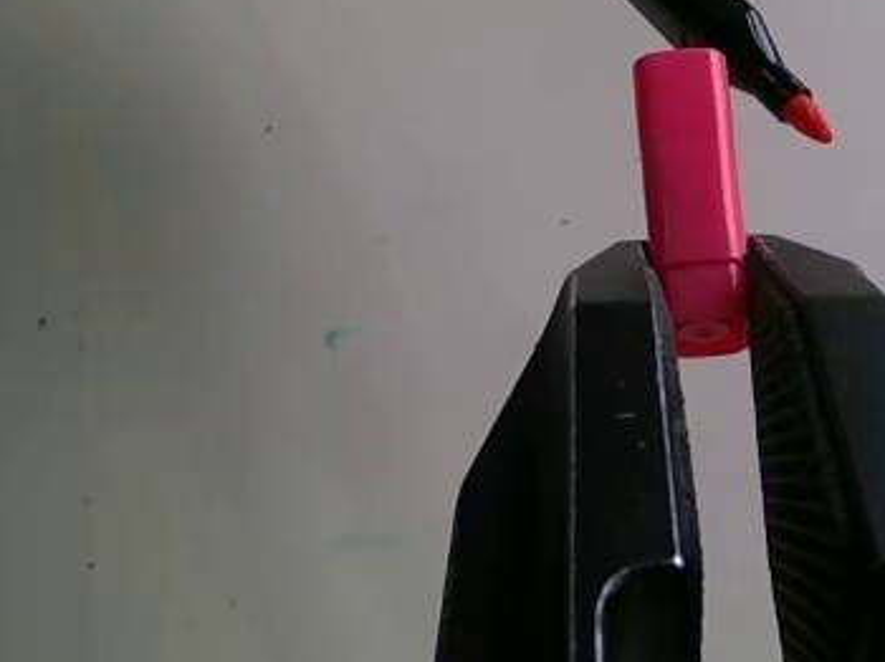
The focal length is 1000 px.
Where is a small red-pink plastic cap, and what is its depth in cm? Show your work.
Pixel: (683, 102)
Endpoints: (680, 52), (707, 354)
Size in the image = √((707 − 680)² + (354 − 52)²) = 303 px
Real size ≈ 3.3 cm
Depth = focal length × real size / size in the image = 1000 × 3.3 / 303 = 10.9 cm
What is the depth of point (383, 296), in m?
0.205
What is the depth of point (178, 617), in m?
0.165
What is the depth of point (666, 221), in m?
0.099
